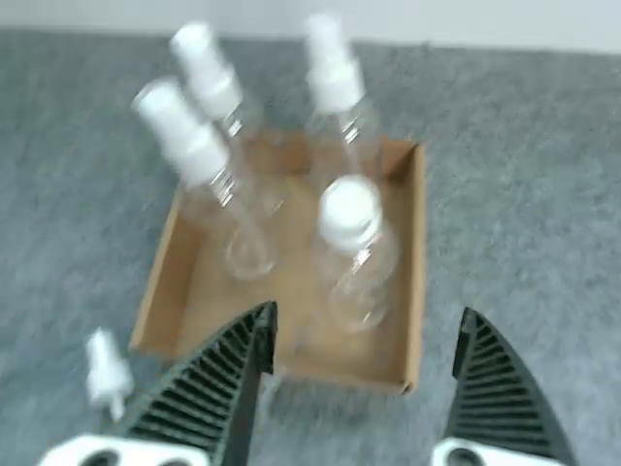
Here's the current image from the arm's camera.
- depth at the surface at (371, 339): 0.263 metres
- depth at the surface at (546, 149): 0.316 metres
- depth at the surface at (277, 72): 0.371 metres
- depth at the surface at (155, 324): 0.247 metres
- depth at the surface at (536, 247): 0.284 metres
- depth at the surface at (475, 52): 0.365 metres
